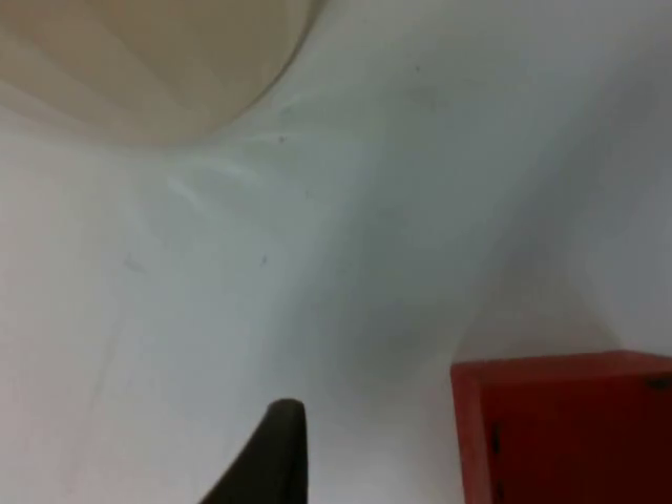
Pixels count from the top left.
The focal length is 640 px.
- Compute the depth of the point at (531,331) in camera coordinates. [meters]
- Roughly 0.177 meters.
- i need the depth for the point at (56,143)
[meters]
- About 0.180 meters from the camera.
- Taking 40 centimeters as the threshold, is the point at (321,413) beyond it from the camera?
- no
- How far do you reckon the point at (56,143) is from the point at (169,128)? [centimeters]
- About 3.2 centimeters.
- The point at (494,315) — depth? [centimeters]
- Depth: 17.6 centimeters.
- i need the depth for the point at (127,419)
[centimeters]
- Close to 17.3 centimeters.
